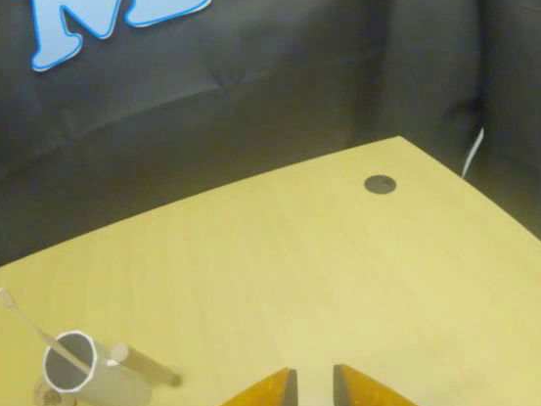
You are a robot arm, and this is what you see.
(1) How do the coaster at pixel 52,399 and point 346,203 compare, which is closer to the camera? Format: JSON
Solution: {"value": "coaster at pixel 52,399"}
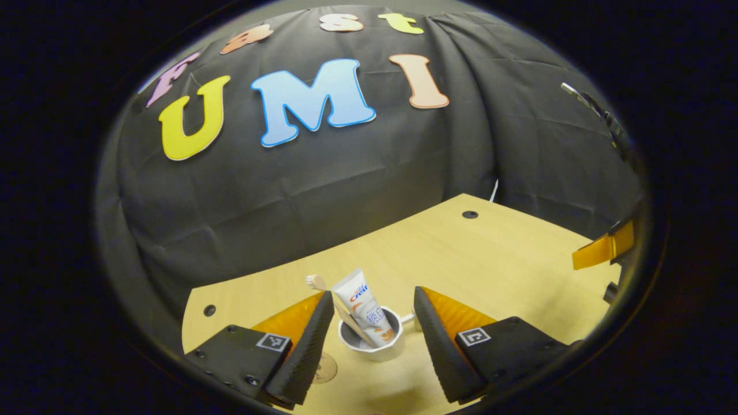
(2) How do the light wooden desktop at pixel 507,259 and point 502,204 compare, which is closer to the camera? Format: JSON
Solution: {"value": "light wooden desktop at pixel 507,259"}
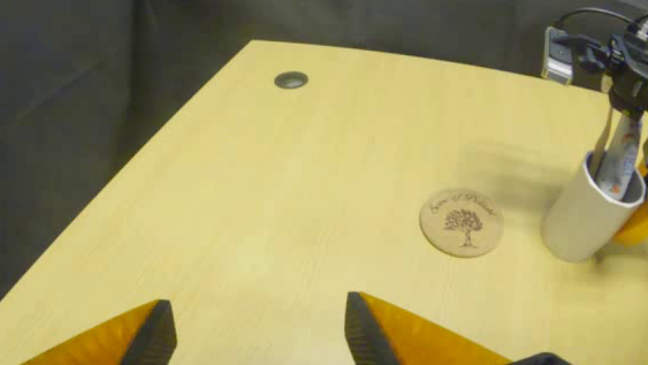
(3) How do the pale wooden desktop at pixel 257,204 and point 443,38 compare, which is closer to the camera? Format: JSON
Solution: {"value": "pale wooden desktop at pixel 257,204"}
